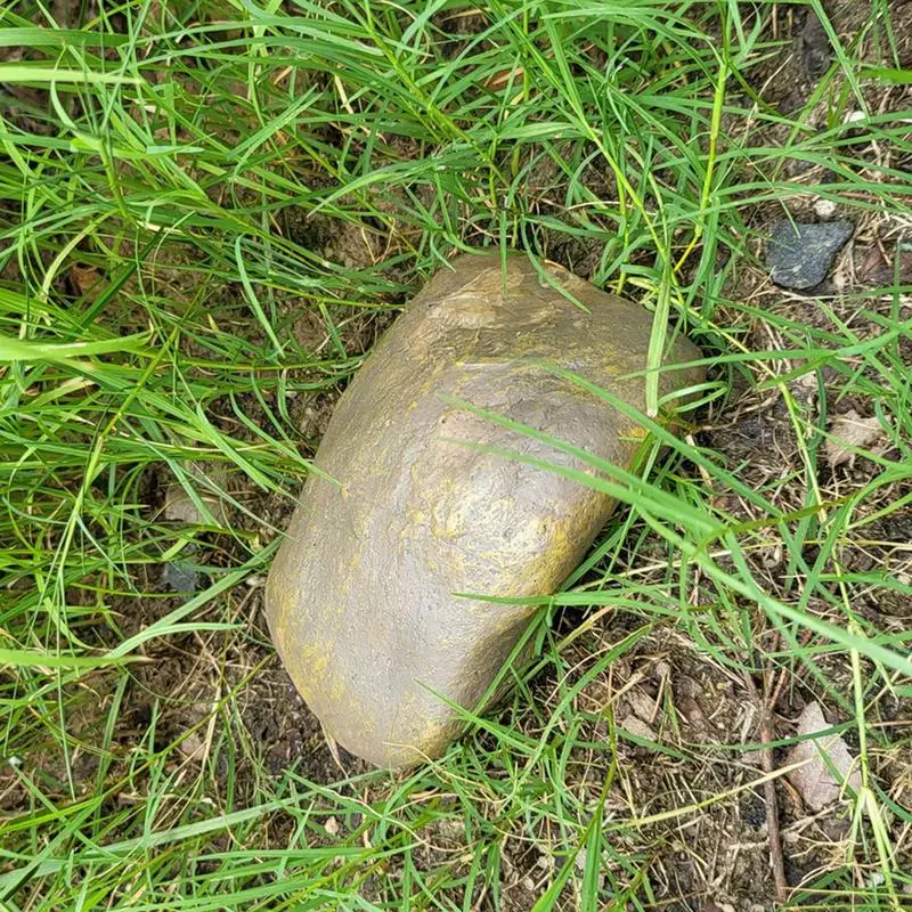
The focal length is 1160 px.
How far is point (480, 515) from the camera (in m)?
0.372
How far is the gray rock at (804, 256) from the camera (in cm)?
36.6
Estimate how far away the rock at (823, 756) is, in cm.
36.2
